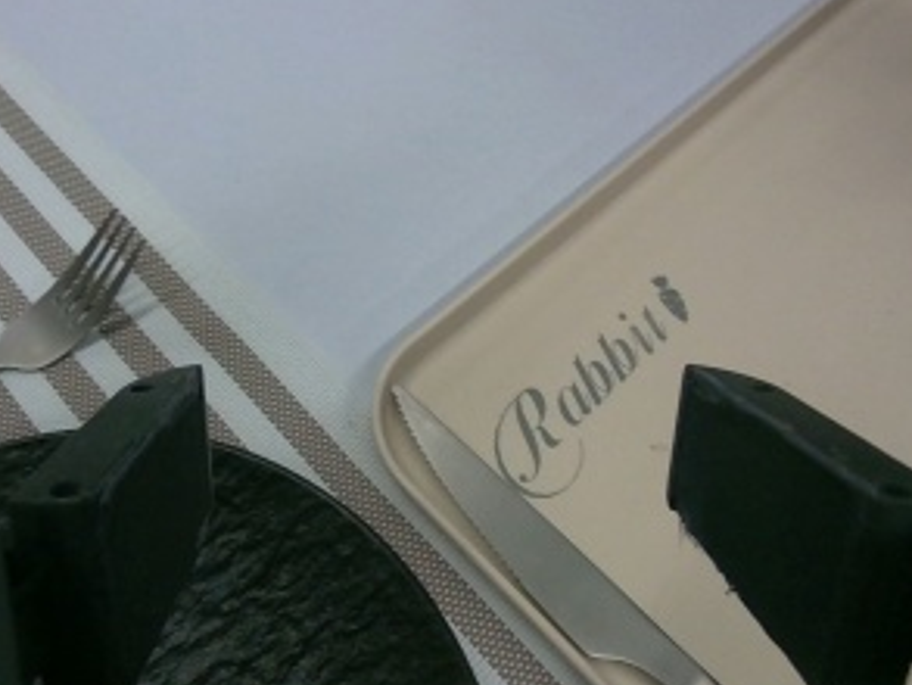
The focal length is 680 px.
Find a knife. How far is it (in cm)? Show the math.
Pixel: (608, 627)
Opposite edges: (536, 602), (581, 555)
Size in the image = √((581 - 536)² + (602 - 555)²) = 65 px
Physical size ≈ 2.0 cm
Distance from the camera = focal length · physical size / size in the image = 680 · 2.0 / 65 = 20.9 cm
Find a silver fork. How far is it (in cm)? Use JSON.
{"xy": [45, 334], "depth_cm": 23.1}
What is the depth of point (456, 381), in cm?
22.9
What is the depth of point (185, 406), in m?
0.087
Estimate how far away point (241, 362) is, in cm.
23.1
